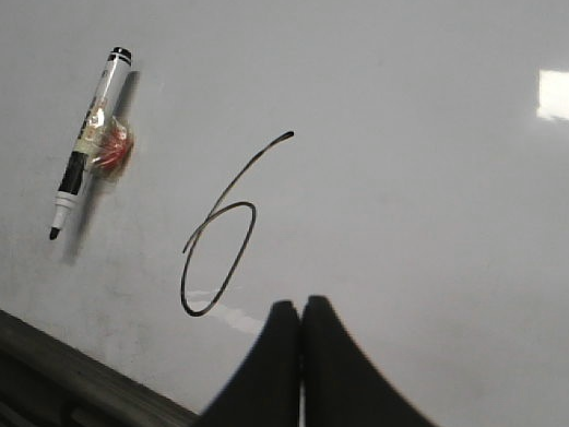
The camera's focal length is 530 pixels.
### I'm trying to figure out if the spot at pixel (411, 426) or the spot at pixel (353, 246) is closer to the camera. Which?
The spot at pixel (411, 426).

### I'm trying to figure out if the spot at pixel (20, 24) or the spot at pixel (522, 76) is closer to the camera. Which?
The spot at pixel (522, 76).

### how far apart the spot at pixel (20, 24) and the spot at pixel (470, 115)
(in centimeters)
~43.9 cm.

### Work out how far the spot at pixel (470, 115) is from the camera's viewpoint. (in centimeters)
~25.4 cm.

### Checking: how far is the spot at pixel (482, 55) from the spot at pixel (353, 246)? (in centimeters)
~11.4 cm.

